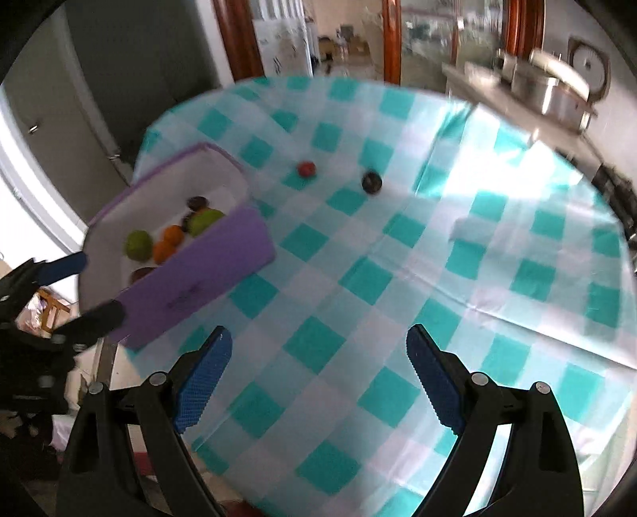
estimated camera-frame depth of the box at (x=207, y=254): 26.8 cm.
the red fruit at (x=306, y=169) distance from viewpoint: 44.5 cm.
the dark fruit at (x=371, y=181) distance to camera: 40.3 cm.
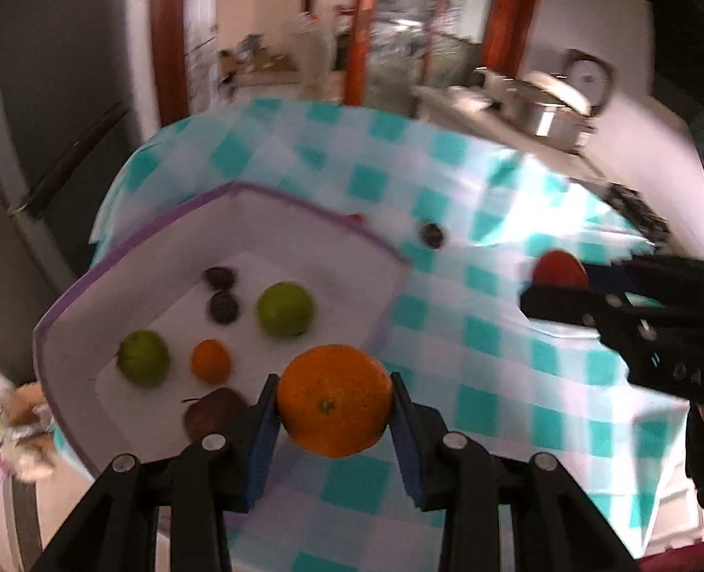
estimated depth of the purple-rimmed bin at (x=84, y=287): 22.6 cm.
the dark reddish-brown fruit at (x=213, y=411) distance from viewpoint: 22.6 cm.
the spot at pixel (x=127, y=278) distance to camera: 27.7 cm.
